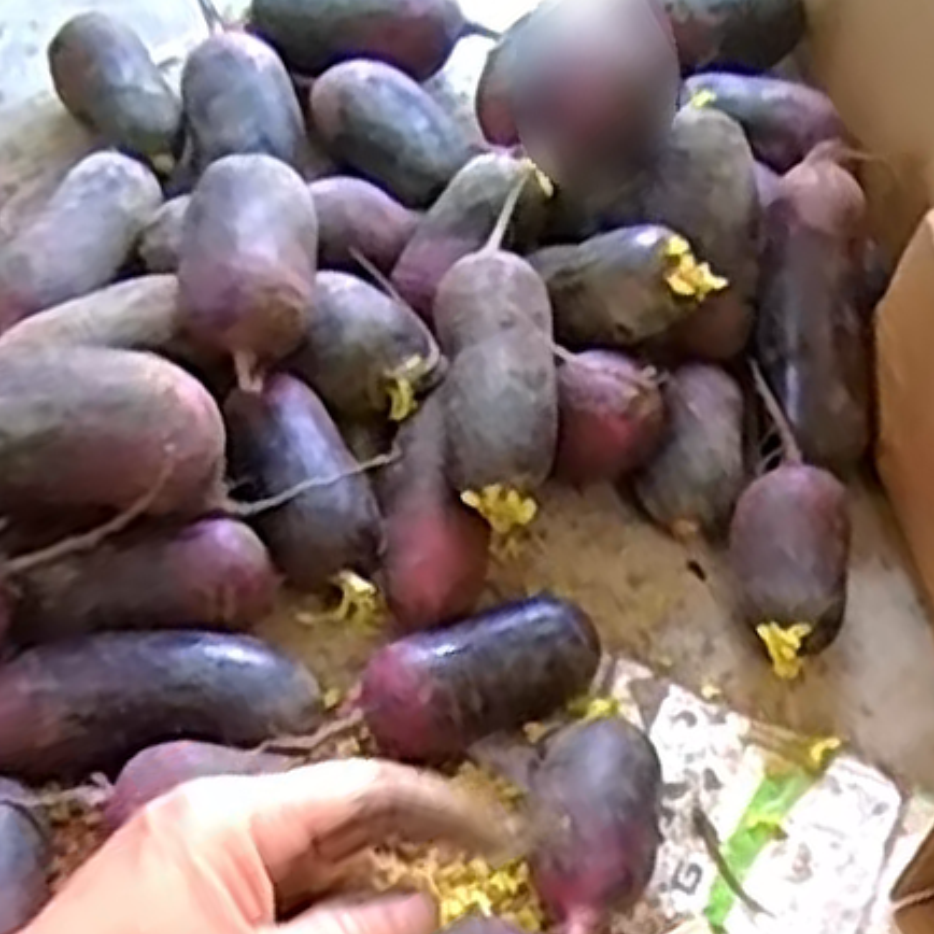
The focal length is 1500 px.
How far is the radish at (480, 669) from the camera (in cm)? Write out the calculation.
Edges: (362, 719), (599, 640)
True span ≈ 12.3 cm
Apparent span = √((599 − 362)² + (719 − 640)²) = 250 px
Distance = focal length × true span ÷ apparent span = 1500 × 12.3 ÷ 250 = 73.8 cm
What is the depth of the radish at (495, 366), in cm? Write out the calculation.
Edges: (489, 242), (507, 486)
True span ≈ 12.3 cm
Apparent span = √((507 − 489)² + (486 − 242)²) = 245 px
Distance = focal length × true span ÷ apparent span = 1500 × 12.3 ÷ 245 = 75.3 cm
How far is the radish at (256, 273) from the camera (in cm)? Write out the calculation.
Edges: (256, 153), (242, 391)
True span ≈ 12.4 cm
Apparent span = √((256 − 242)² + (391 − 153)²) = 238 px
Distance = focal length × true span ÷ apparent span = 1500 × 12.4 ÷ 238 = 78.2 cm
